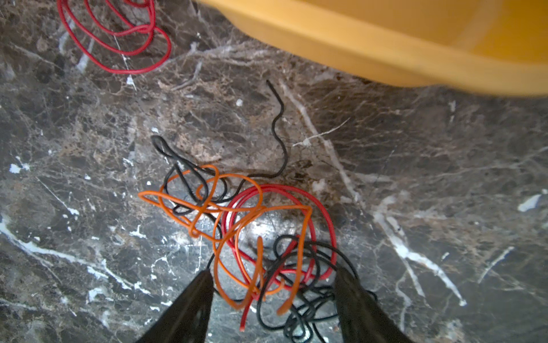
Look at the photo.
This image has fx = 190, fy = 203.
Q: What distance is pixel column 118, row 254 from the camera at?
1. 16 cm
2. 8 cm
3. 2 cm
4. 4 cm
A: 1
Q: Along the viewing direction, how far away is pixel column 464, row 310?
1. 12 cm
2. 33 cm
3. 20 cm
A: 1
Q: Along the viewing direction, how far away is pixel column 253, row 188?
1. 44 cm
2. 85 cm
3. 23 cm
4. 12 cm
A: 4
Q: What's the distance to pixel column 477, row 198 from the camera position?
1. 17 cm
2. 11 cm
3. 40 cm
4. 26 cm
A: 2
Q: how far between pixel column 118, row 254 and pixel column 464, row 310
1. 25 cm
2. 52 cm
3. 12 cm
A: 1
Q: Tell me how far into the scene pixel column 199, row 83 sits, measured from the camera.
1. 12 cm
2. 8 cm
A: 1
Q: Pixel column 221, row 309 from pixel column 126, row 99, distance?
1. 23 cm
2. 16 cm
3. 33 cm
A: 2
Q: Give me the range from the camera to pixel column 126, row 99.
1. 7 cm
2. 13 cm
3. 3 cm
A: 2
